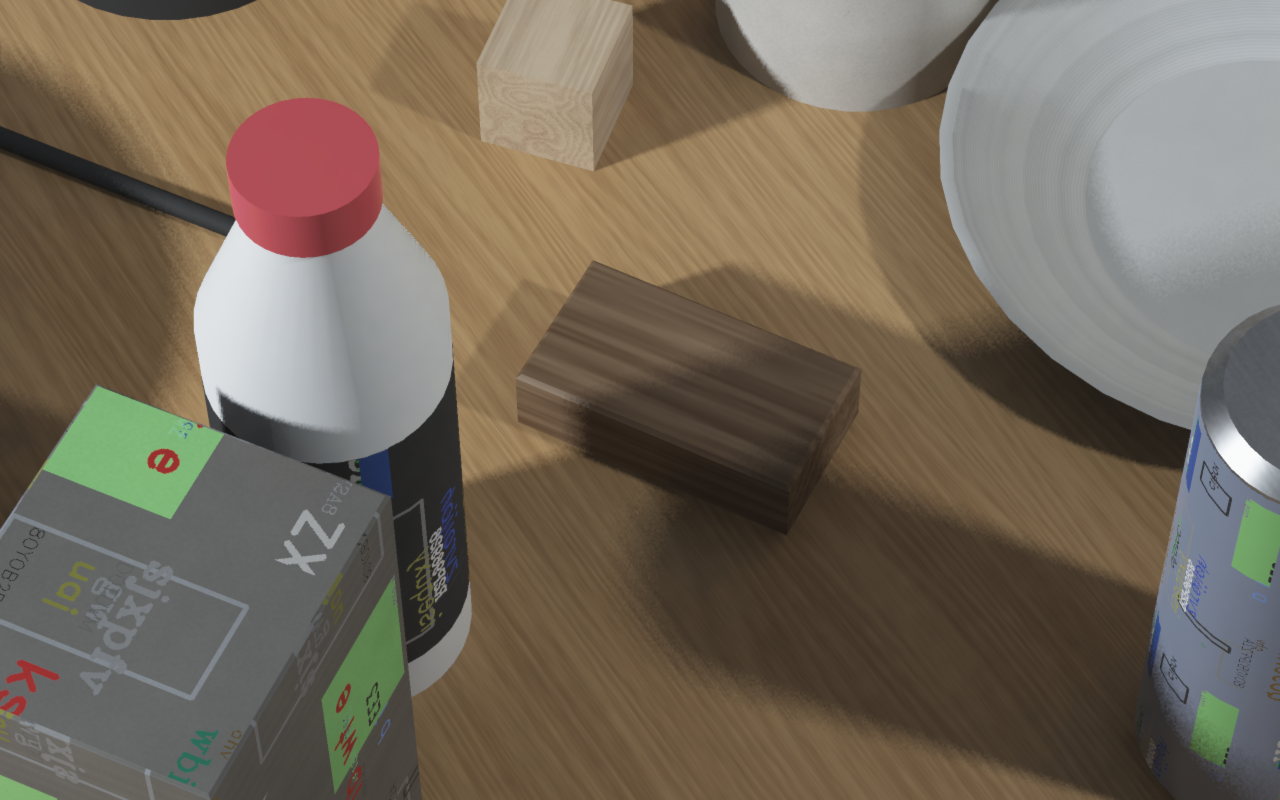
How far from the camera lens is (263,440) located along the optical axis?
773 mm

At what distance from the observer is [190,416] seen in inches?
35.61

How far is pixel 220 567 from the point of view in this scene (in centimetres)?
73.2

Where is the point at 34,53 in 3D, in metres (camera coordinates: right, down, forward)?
(-0.156, -0.090, 0.971)

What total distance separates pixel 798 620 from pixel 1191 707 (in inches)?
4.11

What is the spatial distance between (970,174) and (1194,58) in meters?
0.080

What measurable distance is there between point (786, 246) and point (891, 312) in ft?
0.107

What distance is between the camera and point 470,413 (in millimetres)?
905

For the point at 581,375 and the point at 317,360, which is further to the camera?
the point at 581,375

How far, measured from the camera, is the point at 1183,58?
0.961 m

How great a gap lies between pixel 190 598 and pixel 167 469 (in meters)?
0.031

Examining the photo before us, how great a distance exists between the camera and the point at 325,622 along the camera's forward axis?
0.731 m

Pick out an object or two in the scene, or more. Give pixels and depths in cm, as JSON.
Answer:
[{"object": "bottle", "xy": [342, 348], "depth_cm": 75.4}]

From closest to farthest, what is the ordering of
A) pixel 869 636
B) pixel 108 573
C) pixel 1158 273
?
pixel 108 573
pixel 869 636
pixel 1158 273

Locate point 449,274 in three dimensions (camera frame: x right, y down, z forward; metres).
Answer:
(-0.047, -0.031, 0.929)

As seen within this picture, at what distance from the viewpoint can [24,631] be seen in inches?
28.49

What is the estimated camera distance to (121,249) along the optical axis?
93.4cm

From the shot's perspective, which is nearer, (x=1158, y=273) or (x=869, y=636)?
(x=869, y=636)
